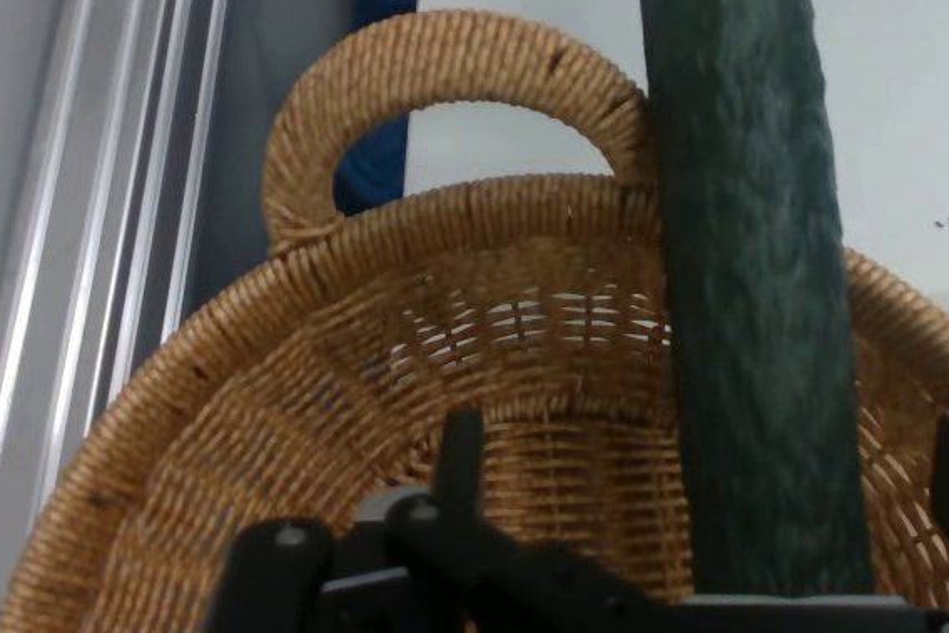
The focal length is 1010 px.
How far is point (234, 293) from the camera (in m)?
0.27
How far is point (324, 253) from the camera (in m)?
0.27
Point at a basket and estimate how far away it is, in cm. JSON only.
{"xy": [201, 443], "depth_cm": 28.3}
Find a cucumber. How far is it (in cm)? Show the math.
Position in the image: (746, 243)
Endpoints: (663, 234), (840, 218)
Size in the image = sqrt((840 - 663)^2 + (234 - 218)^2) = 178 px
Actual size ≈ 3.6 cm
Depth = focal length * actual size / size in the image = 1010 * 3.6 / 178 = 20.4 cm
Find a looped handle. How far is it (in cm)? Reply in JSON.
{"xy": [438, 49], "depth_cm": 23.1}
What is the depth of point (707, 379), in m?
0.20
